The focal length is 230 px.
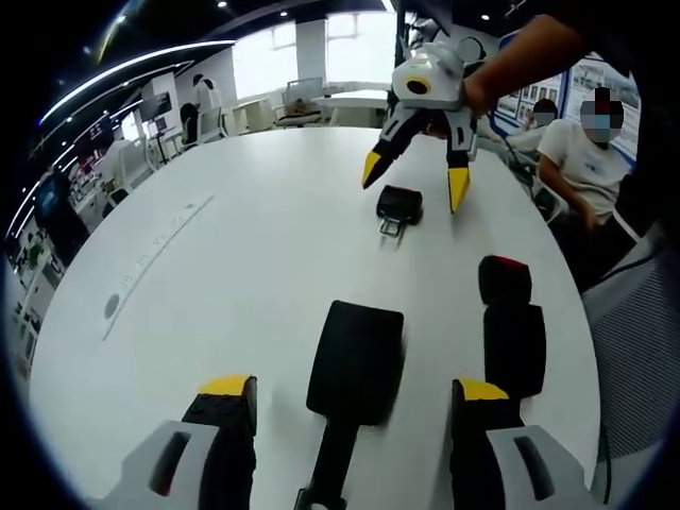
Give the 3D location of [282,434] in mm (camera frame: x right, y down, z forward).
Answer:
(-45, 108, 118)

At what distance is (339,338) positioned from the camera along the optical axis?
0.14 m

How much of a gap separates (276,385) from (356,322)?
75 millimetres

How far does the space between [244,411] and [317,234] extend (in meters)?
0.20

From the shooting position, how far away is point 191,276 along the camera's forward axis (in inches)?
8.25

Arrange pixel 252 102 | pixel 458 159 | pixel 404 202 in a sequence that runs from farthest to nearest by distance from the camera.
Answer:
pixel 252 102 → pixel 404 202 → pixel 458 159

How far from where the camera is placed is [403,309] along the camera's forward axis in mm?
182

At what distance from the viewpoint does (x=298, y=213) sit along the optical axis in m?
0.28

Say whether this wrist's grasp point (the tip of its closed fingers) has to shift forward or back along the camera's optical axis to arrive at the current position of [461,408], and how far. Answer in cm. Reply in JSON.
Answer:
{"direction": "back", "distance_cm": 3.9}

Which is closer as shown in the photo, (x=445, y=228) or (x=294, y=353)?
(x=294, y=353)

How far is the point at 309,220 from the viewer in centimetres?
26.5

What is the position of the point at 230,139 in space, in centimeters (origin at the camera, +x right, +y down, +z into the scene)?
(-45.0, -50.4, 64.9)

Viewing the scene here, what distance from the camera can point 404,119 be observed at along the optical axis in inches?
8.82

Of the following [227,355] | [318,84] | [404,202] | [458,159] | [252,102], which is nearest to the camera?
[227,355]

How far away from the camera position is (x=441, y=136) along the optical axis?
0.25 meters

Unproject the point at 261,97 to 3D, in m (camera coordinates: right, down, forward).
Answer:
(-1.789, -3.596, 3.277)

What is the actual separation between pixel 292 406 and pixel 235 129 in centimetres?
411.9

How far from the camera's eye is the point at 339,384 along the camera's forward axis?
0.12 meters

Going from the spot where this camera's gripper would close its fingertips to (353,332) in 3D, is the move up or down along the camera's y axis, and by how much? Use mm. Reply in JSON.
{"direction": "up", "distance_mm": 22}

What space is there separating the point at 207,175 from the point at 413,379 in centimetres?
54.8

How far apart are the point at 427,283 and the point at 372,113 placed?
207.4 cm

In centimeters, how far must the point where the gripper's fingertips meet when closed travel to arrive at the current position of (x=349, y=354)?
1.7

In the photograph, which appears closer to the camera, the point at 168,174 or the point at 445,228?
the point at 445,228

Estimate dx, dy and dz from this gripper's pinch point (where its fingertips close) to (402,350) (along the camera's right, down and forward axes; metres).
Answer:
(0.036, -0.001, 0.043)

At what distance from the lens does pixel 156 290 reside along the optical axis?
0.646 feet

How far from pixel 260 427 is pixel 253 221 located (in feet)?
0.79
